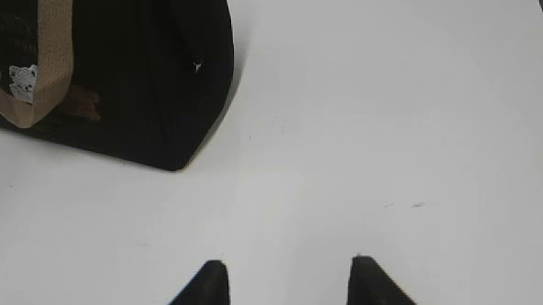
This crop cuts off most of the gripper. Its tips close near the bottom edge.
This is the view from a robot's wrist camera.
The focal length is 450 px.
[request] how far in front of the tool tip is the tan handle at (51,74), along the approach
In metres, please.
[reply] The tan handle at (51,74) is 0.247 metres ahead.
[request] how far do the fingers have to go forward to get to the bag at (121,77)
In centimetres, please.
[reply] 25.3 centimetres forward.
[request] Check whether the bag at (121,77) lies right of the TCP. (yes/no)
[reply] No.
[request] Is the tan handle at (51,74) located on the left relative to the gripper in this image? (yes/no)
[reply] Yes.
